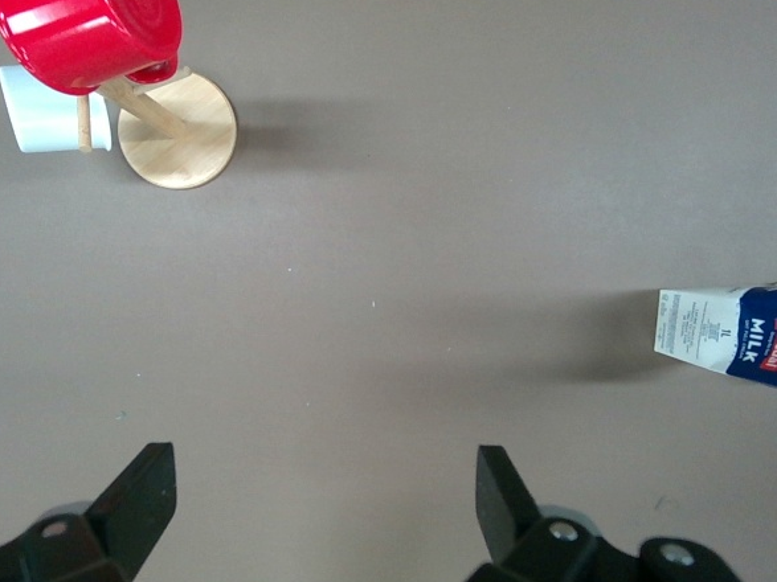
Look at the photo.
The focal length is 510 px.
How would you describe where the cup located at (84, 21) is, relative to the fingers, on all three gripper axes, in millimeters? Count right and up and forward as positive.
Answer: (-129, 185, 110)
